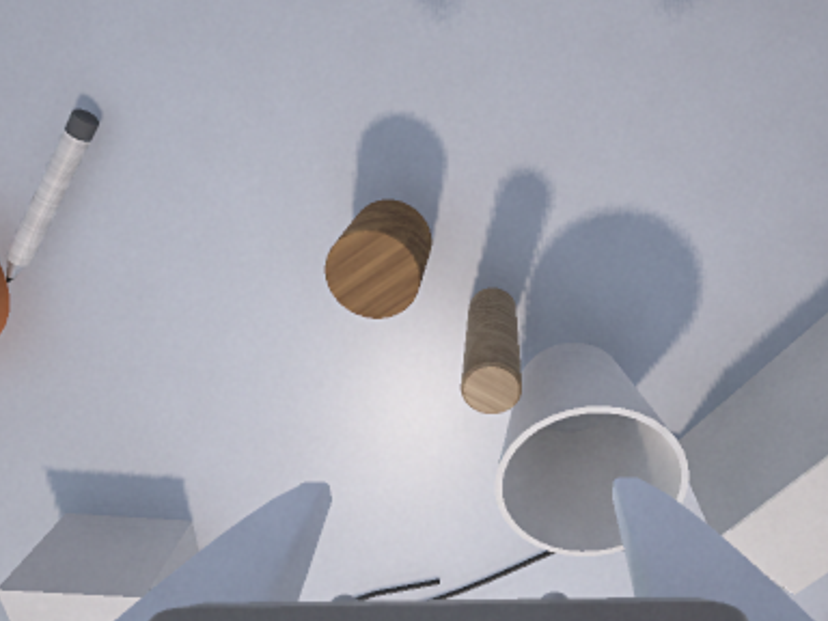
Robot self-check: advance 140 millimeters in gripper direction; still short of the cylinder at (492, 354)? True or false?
False
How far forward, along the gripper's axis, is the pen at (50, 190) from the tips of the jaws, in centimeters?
13.9 centimeters more.
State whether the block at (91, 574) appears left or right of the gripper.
The block at (91, 574)? left.
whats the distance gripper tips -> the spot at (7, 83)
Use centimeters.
approx 26.3 centimeters
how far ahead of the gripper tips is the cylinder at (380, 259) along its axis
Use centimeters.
The cylinder at (380, 259): 10.1 centimeters.
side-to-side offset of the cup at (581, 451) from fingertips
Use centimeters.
It comes to 5.0 centimeters to the right.
